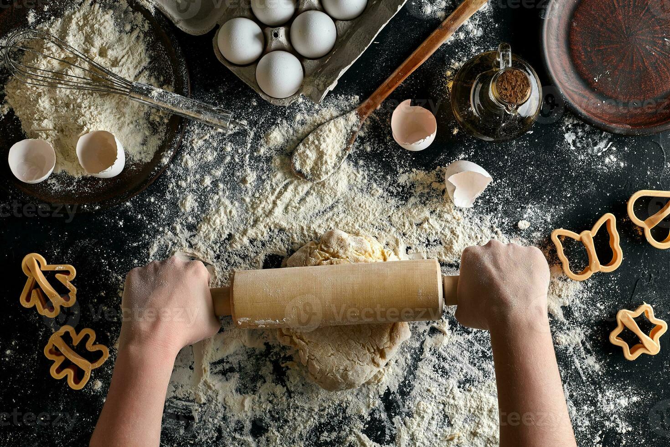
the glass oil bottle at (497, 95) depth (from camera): 61.0cm.
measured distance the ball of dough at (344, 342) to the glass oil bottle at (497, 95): 26.9cm.
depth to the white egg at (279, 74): 63.0cm.
